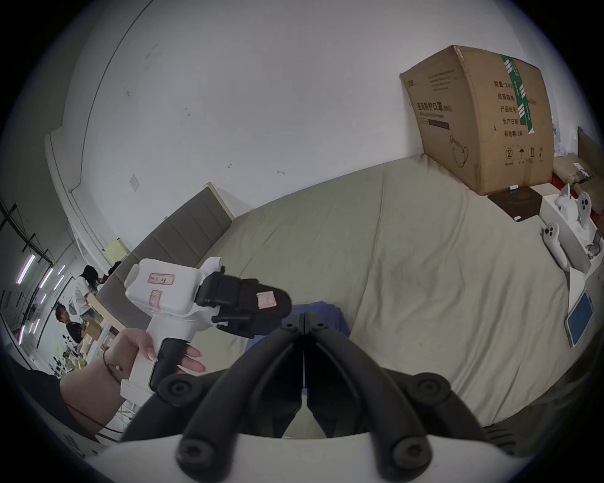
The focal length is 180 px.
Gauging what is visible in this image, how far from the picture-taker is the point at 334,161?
1.03 m

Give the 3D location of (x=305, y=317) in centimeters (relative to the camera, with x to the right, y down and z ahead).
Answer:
(0.2, 4.7, 10.4)

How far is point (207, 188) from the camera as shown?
125.1cm

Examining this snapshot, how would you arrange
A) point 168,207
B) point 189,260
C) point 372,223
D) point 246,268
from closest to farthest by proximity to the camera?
point 372,223, point 246,268, point 189,260, point 168,207

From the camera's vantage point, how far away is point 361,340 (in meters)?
0.30

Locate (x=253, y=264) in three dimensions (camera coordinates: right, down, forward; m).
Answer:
(-0.194, 0.092, 0.688)

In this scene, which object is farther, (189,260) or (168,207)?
(168,207)

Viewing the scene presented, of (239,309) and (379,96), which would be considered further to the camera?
(379,96)

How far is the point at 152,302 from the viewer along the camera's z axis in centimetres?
15.3

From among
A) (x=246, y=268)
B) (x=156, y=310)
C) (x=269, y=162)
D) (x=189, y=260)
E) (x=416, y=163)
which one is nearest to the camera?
(x=156, y=310)

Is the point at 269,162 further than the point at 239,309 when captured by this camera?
Yes

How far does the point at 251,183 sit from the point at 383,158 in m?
0.92

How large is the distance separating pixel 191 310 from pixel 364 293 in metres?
0.34

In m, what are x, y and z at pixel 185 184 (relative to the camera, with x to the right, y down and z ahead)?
(-1.067, -0.525, 1.358)

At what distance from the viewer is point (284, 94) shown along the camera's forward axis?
0.81m

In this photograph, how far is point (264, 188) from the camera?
1.26m

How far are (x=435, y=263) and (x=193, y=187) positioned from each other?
173.0 centimetres

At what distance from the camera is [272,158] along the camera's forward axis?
3.602 feet

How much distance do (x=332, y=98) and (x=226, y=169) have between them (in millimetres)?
898

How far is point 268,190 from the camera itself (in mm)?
1264

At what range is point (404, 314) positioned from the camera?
0.29 meters

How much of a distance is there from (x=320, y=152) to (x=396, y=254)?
851 mm

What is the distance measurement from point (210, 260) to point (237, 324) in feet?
0.32
